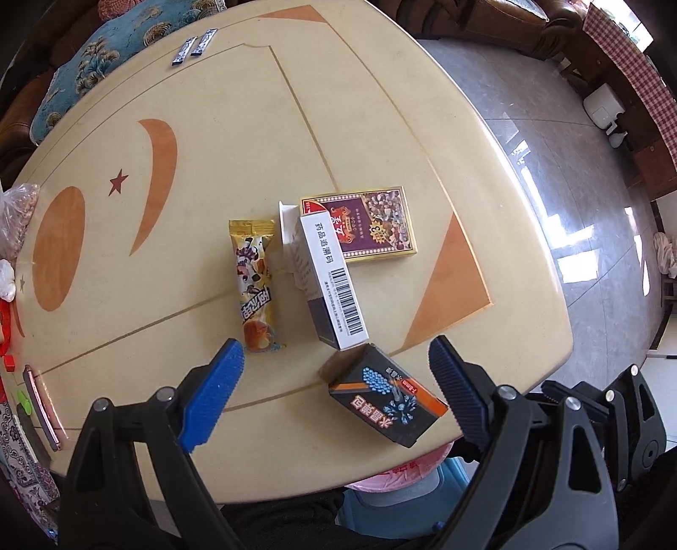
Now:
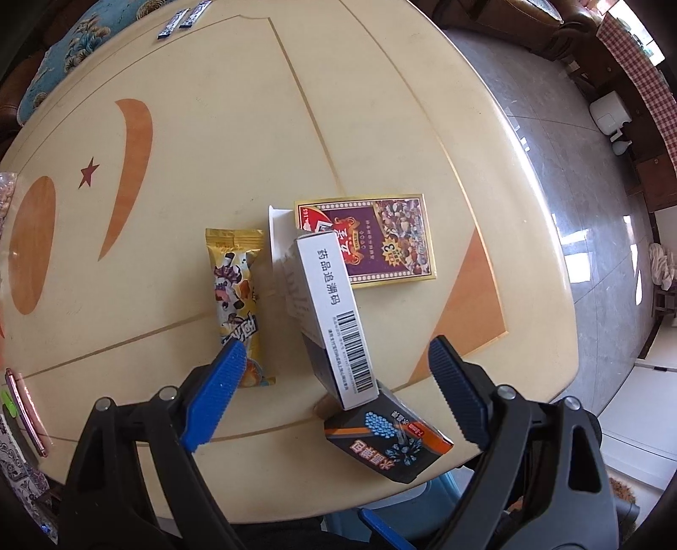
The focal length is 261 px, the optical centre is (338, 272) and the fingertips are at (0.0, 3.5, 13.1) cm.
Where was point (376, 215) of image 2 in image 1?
[364, 205]
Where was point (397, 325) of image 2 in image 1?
[388, 297]
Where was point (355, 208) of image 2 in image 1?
[346, 200]
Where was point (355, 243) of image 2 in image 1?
[347, 226]
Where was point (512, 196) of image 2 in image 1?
[488, 186]
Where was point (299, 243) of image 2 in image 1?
[302, 220]
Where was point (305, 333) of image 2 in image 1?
[310, 298]
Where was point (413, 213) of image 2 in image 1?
[394, 201]
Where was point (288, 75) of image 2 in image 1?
[289, 95]
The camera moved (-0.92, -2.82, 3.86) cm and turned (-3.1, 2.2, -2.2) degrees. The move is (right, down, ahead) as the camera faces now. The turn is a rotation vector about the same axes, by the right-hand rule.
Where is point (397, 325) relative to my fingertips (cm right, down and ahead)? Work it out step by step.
In image 1: (388, 297)
Lens distortion: small
Corrected for the turn = (388, 297) rotated by (3.1, -2.2, 2.2) degrees = (377, 284)
Parallax in y = 284 − 325 = -41 px
Pixels from centre = 284 − 272 = 12 px
Depth = (focal length × move down − pixels from centre × move ahead) / parallax = (261 × (-2.82) − 12 × 3.86) / (-41) = (-736.02 − 46.32) / (-41) = -782.34 / (-41) = 19.1 cm
Right of the camera = (x − centre x) × depth / focal length = (397 − 338) × 19.1 / 261 = 4.3 cm
Down from the camera = (y − centre y) × depth / focal length = (325 − 272) × 19.1 / 261 = 3.9 cm
Offset = (right, down, depth) − fingertips = (4.3, 3.9, 19.1) − (0.0, 3.5, 13.1) = (4.3, 0.4, 6.0) cm
Between the fingers? no
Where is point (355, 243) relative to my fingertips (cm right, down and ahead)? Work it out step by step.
In image 1: (347, 226)
Lens distortion: small
Corrected for the turn = (347, 226) rotated by (3.1, -2.2, 2.2) degrees = (339, 212)
Parallax in y = 212 − 243 = -31 px
Pixels from centre = 212 − 272 = -60 px
Depth = (focal length × move down − pixels from centre × move ahead) / parallax = (261 × (-2.82) − (-60) × 3.86) / (-31) = (-736.02 − (-231.6)) / (-31) = -504.42 / (-31) = 16.3 cm
Right of the camera = (x − centre x) × depth / focal length = (355 − 338) × 16.3 / 261 = 1.1 cm
Down from the camera = (y − centre y) × depth / focal length = (243 − 272) × 16.3 / 261 = -1.8 cm
Offset = (right, down, depth) − fingertips = (1.1, -1.8, 16.3) − (0.0, 3.5, 13.1) = (1.1, -5.3, 3.2) cm
Between the fingers? no
